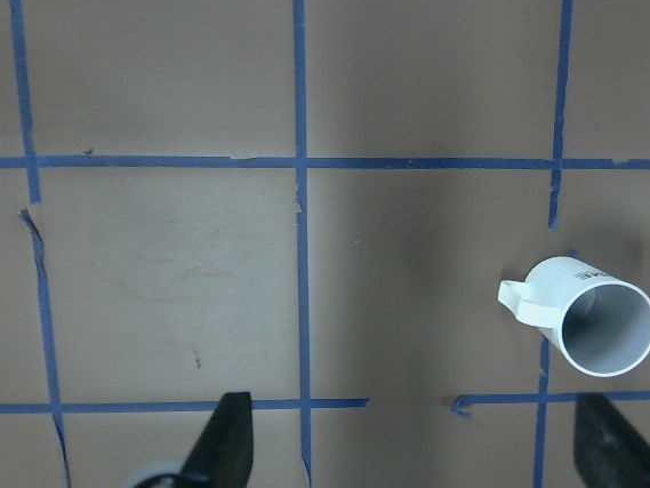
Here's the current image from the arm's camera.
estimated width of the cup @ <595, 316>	2.8 inches
